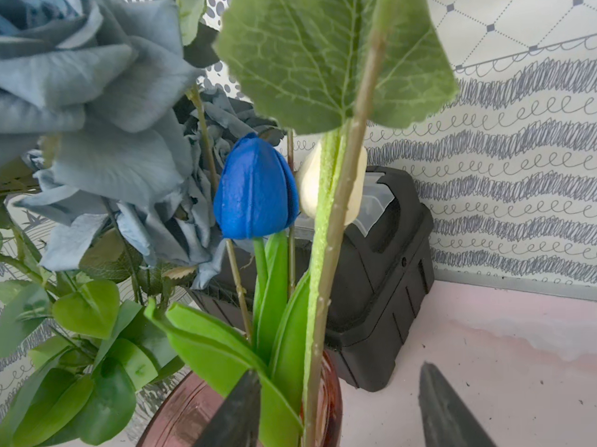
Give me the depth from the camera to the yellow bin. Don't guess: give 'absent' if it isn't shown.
absent
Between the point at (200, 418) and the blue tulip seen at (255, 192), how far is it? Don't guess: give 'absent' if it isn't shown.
~117 mm
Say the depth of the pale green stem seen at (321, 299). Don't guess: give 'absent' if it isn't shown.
~102 mm
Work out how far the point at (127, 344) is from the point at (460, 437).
~207 mm
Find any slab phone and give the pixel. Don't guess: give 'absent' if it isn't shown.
absent
